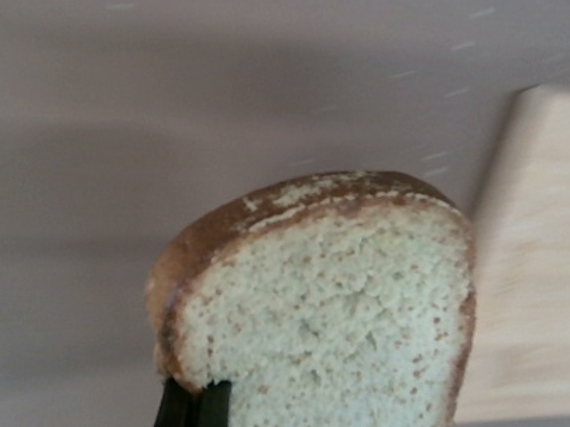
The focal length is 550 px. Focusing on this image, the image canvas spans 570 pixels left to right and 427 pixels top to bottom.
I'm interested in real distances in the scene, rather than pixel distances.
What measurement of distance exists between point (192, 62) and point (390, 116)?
106mm

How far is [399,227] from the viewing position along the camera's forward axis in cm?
15.7

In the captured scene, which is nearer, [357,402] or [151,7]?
[357,402]

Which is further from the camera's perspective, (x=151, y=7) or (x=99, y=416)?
(x=99, y=416)

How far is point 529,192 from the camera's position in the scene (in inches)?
12.60

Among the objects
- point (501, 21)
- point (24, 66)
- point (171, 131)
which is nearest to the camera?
point (24, 66)

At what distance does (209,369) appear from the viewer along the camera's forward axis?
14.5 cm

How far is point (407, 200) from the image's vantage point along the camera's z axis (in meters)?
0.15

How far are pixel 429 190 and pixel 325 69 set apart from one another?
123 mm

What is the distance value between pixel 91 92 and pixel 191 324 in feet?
0.47

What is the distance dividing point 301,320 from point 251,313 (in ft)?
0.05

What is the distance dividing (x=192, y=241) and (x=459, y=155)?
209mm

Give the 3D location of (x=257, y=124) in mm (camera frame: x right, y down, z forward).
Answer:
(-14, -44, 268)

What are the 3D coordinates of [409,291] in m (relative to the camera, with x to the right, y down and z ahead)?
(0.037, 0.023, 0.167)

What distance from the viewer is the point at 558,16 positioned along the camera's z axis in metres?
0.29

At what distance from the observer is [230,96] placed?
25.8cm

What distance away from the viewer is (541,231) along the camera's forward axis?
336 mm

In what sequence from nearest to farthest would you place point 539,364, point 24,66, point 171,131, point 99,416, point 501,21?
1. point 24,66
2. point 171,131
3. point 501,21
4. point 99,416
5. point 539,364

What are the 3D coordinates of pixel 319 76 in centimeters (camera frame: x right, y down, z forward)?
(1.6, -6.6, 26.7)

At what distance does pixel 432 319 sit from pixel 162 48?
0.526ft

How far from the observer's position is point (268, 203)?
147 millimetres

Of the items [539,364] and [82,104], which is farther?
[539,364]

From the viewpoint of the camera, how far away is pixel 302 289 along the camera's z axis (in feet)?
0.49
